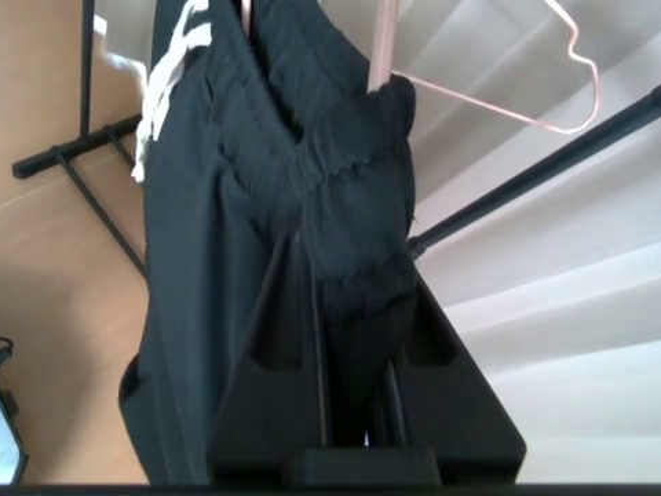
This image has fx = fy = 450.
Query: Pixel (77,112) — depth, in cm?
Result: 125.3 centimeters
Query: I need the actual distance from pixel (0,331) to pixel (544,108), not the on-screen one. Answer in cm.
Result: 118.3 centimeters
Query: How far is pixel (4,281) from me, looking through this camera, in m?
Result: 1.016 meters
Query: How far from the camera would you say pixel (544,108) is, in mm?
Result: 608 millimeters
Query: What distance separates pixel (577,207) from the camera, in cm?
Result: 65.1 centimeters
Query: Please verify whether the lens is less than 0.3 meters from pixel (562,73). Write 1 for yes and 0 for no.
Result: 0
